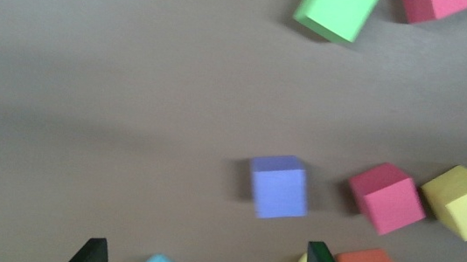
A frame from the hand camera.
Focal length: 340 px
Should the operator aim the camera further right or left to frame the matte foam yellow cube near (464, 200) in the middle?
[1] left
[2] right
[2]
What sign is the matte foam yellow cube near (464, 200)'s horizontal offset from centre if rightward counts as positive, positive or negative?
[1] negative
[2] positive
[2]
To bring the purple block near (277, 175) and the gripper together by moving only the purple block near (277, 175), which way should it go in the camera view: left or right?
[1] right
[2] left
[2]
